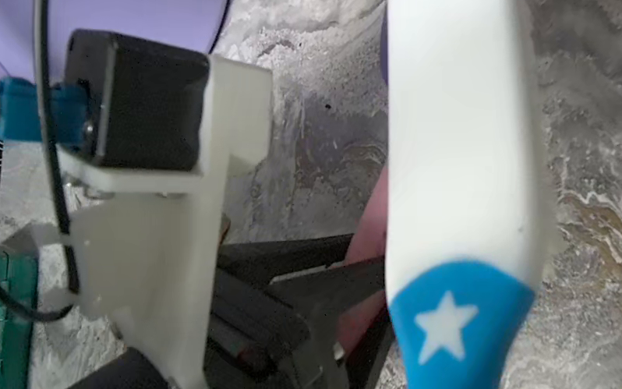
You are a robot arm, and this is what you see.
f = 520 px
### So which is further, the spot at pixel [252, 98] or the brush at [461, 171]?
the spot at pixel [252, 98]

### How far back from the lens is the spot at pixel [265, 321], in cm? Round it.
18cm

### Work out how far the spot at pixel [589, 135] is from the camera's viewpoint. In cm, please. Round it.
18cm

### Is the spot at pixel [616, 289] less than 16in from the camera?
yep

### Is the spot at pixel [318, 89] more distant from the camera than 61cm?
nope

